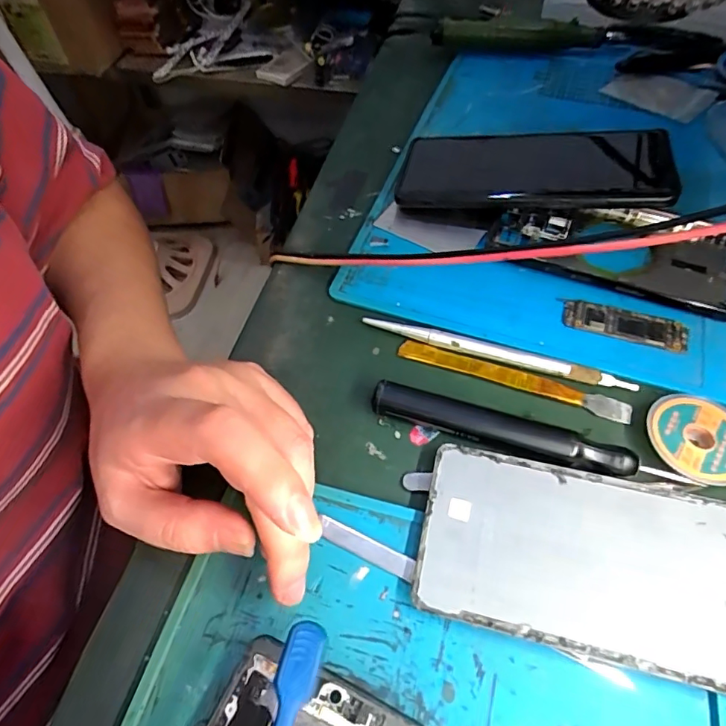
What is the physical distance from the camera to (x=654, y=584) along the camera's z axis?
0.642ft

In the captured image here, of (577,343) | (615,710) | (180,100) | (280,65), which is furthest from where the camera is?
(180,100)

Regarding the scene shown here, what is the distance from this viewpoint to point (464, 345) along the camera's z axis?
0.27 m

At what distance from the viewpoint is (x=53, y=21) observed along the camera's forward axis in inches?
33.10

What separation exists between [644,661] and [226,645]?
16.0cm

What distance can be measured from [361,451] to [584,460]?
0.341 feet

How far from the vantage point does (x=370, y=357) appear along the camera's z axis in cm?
27.1

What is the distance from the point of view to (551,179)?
298mm

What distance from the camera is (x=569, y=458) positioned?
0.22 meters

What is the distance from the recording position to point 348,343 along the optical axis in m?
0.28

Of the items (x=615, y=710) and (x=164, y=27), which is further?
(x=164, y=27)

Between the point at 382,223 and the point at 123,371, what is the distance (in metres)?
0.18

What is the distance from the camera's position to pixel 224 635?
198 mm

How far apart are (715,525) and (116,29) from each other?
3.625 feet

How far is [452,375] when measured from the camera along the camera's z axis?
0.26 metres

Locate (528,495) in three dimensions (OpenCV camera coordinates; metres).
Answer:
(0.075, 0.060, 0.219)

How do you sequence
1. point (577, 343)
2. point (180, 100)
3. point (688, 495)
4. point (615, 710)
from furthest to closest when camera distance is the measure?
point (180, 100)
point (577, 343)
point (688, 495)
point (615, 710)

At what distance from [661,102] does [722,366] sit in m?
0.24

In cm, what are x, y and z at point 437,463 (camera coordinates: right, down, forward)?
(3.5, 4.7, 22.9)

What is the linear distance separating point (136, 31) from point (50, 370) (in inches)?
34.84

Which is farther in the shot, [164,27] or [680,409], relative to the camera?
[164,27]

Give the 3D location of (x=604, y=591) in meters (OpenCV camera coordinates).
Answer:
(0.097, 0.091, 0.195)

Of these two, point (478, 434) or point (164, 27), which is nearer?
point (478, 434)
